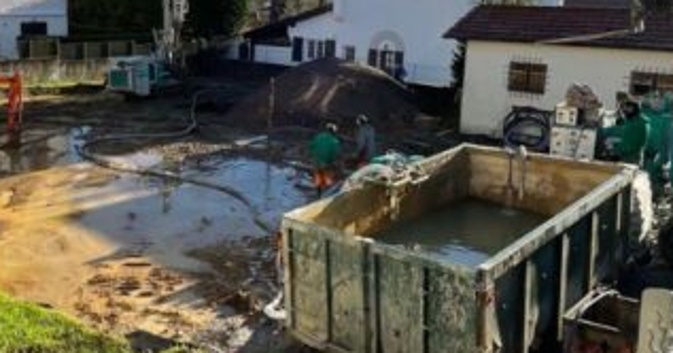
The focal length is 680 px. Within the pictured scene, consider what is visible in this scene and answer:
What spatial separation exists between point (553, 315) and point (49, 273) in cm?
664

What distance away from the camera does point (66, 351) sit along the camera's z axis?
6.04 metres

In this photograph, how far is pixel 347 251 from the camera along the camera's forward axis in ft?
22.6

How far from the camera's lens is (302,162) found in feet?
55.4

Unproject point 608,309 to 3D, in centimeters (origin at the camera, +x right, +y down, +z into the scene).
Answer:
(280, 138, 828)

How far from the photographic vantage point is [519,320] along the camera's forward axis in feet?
23.9

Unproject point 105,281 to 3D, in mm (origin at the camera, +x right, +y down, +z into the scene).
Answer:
(-3356, 1520, 9493)

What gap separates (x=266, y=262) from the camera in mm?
10622

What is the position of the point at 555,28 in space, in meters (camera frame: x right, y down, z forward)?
(5.73, -4.11, 19.71)

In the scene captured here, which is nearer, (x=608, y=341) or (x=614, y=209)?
(x=608, y=341)

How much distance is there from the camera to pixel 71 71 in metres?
26.4

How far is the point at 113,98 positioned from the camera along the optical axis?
24.7 meters

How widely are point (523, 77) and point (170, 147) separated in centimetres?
1013

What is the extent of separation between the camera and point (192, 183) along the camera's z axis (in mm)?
14482

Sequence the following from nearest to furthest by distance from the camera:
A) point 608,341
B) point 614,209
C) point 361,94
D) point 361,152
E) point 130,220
point 608,341 → point 614,209 → point 130,220 → point 361,152 → point 361,94

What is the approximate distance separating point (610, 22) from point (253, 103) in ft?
33.4

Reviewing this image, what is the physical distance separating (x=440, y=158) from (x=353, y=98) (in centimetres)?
1114

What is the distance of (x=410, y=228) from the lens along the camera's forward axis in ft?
33.1

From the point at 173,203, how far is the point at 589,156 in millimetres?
7581

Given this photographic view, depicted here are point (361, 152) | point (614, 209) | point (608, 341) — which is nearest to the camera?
point (608, 341)

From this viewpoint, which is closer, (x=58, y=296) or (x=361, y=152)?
(x=58, y=296)

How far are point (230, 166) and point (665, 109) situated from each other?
883cm

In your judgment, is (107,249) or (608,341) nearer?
(608,341)
